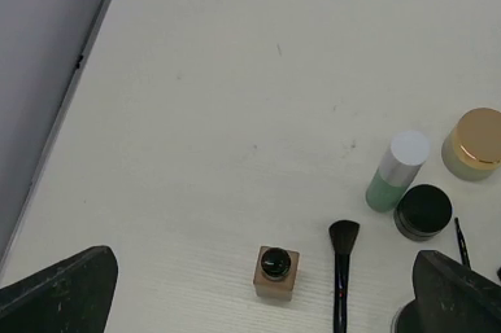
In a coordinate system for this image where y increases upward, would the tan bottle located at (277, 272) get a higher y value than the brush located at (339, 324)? yes
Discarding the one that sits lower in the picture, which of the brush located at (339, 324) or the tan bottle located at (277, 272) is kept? the tan bottle
